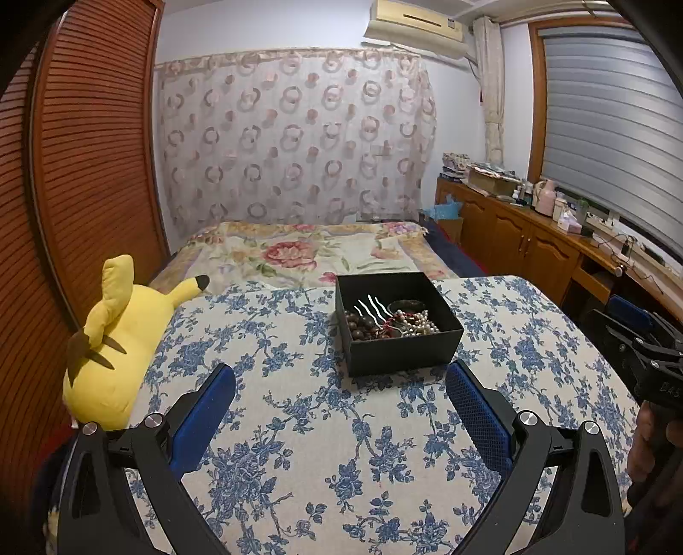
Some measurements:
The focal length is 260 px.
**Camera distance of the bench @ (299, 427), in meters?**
0.226

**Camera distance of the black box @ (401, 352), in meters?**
0.265

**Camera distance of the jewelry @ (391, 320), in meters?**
0.334

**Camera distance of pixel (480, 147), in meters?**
1.879

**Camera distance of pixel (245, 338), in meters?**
0.326

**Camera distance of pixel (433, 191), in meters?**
2.208

